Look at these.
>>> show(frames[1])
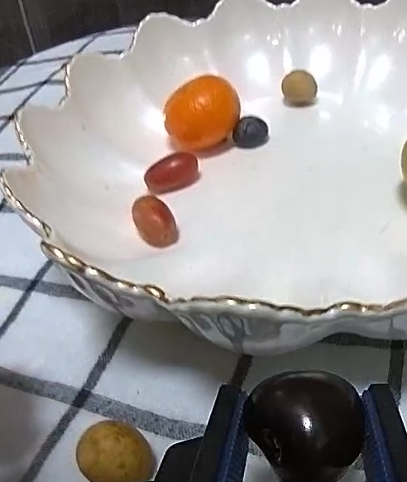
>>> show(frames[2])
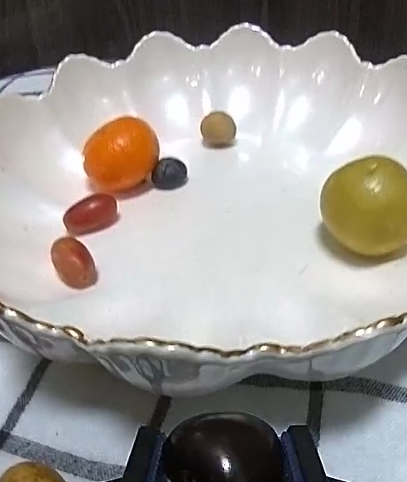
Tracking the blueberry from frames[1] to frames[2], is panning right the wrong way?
Yes.

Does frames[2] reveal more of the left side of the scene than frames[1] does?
No.

